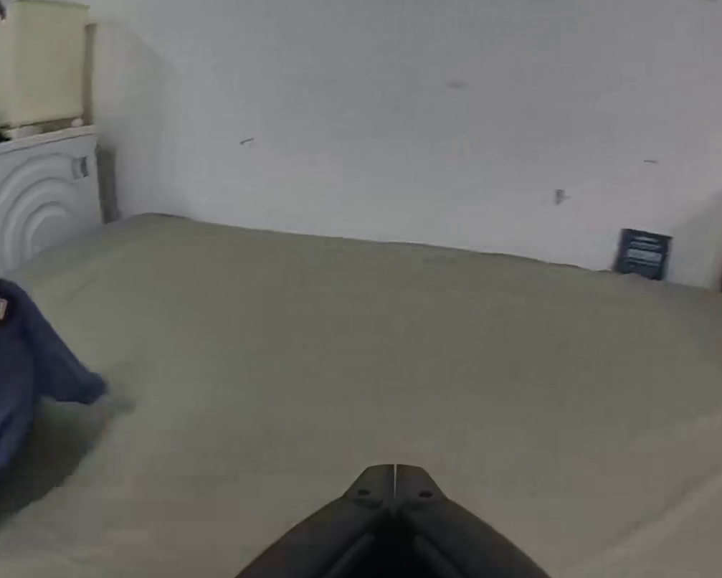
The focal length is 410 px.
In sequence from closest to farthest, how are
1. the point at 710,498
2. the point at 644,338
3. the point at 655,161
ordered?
the point at 710,498 < the point at 644,338 < the point at 655,161

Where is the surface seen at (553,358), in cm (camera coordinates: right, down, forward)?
(30.3, 11.0, 59.1)

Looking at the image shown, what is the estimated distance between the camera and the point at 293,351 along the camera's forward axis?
59.5 centimetres

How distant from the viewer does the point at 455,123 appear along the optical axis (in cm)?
105.1

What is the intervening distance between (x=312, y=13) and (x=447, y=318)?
3.180 feet

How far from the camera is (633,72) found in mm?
854

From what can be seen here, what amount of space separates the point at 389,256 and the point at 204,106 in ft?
2.693

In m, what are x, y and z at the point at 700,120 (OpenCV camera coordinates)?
(0.966, -0.498, 0.835)

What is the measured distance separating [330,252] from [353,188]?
272 millimetres

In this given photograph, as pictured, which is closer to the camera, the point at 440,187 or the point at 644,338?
the point at 644,338

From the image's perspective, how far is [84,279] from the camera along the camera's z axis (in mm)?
803

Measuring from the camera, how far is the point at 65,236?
3.806ft

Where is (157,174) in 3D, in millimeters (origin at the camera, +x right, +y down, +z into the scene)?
(-755, -417, 1357)

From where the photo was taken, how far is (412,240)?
1.204 metres

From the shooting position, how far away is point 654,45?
802 millimetres

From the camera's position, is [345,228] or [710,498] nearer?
[710,498]

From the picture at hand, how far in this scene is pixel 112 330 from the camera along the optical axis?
619 mm

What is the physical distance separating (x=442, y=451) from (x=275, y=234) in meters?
0.875

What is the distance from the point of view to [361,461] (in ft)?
1.331

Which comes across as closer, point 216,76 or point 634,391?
point 634,391

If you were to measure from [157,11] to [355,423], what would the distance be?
1.510 m

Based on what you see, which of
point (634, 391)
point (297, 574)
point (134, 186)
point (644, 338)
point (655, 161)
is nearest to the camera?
point (297, 574)

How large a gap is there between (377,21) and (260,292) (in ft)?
2.703
